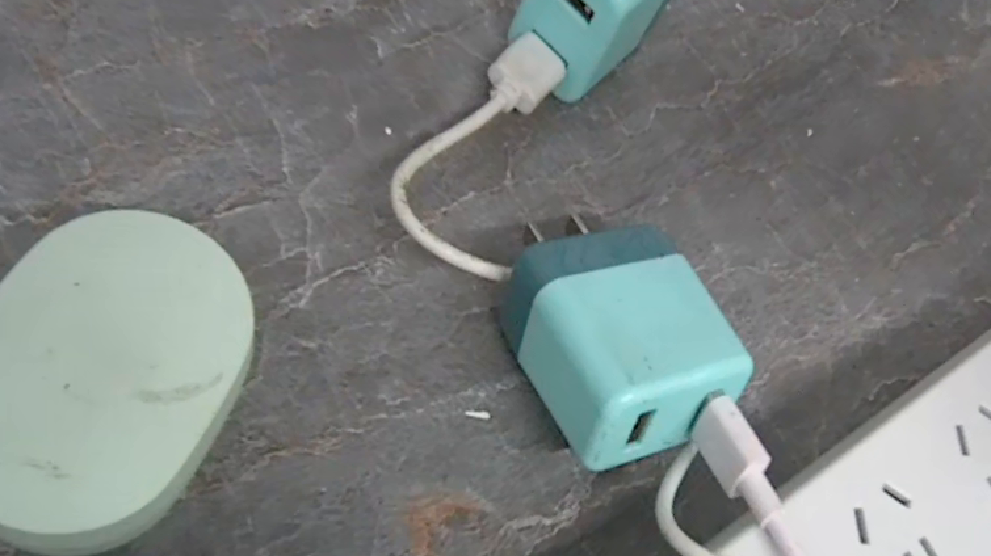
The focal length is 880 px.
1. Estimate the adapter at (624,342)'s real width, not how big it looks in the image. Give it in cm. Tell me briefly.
The breadth of the adapter at (624,342) is about 4.4 cm.
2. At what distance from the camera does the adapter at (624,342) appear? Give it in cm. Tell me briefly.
Along the camera's viewing axis, the adapter at (624,342) is 18.6 cm out.
